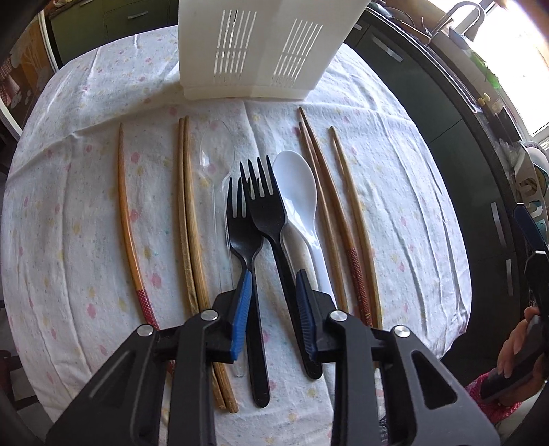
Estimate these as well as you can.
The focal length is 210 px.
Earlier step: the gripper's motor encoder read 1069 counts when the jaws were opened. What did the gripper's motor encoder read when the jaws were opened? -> The encoder read 1069 counts.
Need depth of pixel (329, 282) from the camera. -> 15.0 cm
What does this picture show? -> Black forks, a white spoon, a clear utensil and several chopsticks are laid out on a cloth-covered table in front of a white slotted container, with dark gripper fingers in view.
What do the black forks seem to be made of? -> Plastic
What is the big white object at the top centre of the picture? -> A slotted container
